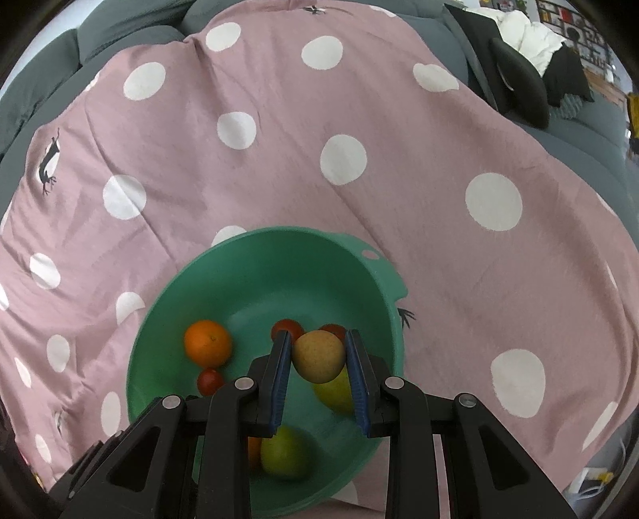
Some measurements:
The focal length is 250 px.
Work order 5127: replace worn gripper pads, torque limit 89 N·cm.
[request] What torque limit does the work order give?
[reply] The torque limit is 89 N·cm.
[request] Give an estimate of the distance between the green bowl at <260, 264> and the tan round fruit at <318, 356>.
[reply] That's roughly 128 mm.
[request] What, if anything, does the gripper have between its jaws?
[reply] It appears to be holding a round tan item.
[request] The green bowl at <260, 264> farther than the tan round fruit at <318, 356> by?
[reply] Roughly 107 mm.
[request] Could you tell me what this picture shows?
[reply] A gripper reaches over a green basin of round, fruit-like items set on a pink cloth with white dots, with grey-green cushions or sofa seating behind.
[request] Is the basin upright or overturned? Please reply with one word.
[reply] Upright
